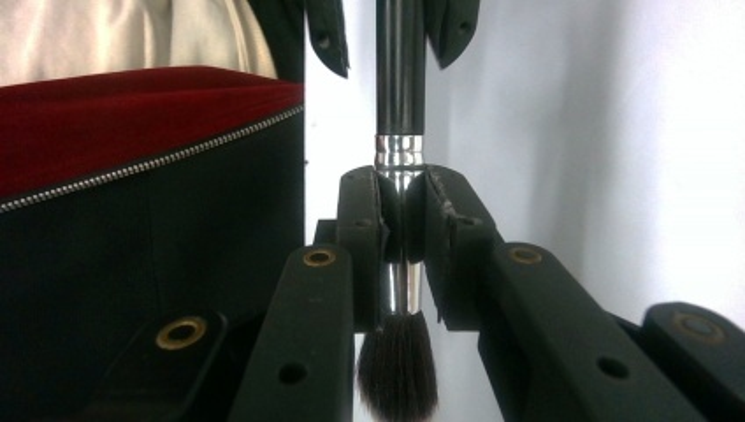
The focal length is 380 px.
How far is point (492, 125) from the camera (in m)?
0.14
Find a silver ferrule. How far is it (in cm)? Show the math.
Pixel: (399, 162)
Edges: (398, 136), (398, 313)
Size in the image = 313 - 136 = 177 px
Physical size ≈ 4.2 cm
Distance from the camera = focal length · physical size / size in the image = 380 · 4.2 / 177 = 9.0 cm
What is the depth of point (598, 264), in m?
0.12
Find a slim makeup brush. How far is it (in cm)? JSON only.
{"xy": [396, 378], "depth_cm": 9.0}
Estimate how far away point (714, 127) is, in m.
0.11
